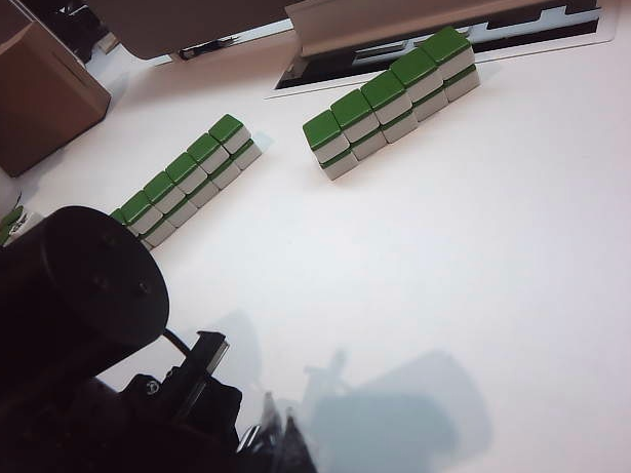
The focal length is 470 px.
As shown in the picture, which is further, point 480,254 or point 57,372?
point 480,254

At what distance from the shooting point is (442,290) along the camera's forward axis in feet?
1.06

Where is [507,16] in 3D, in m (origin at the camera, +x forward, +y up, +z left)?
(0.470, 0.222, -0.194)

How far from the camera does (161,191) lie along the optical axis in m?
0.51

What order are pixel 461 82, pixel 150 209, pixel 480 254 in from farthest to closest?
1. pixel 150 209
2. pixel 461 82
3. pixel 480 254

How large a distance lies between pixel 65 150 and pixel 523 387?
2.933 ft

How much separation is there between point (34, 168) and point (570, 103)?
927 millimetres

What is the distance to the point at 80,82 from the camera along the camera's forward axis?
2.841 feet

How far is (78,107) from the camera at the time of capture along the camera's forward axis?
85.7 centimetres

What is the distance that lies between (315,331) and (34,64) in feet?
2.40

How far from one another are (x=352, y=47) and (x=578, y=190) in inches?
14.45

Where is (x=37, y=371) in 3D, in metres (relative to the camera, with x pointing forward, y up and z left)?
(0.169, -0.048, 0.099)

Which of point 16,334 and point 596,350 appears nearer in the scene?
point 16,334

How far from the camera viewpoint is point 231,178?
1.776 feet

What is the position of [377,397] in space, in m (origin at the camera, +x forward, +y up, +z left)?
(0.304, -0.105, -0.040)

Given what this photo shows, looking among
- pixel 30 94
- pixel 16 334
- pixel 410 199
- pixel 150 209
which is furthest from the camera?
pixel 30 94

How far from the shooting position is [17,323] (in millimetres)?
160

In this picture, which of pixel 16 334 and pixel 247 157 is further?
pixel 247 157

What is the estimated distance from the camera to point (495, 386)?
0.27m

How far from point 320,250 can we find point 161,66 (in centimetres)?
66.8

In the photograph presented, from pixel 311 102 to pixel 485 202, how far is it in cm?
28.3

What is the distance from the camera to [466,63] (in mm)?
412

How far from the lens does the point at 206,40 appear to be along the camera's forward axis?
0.78 meters
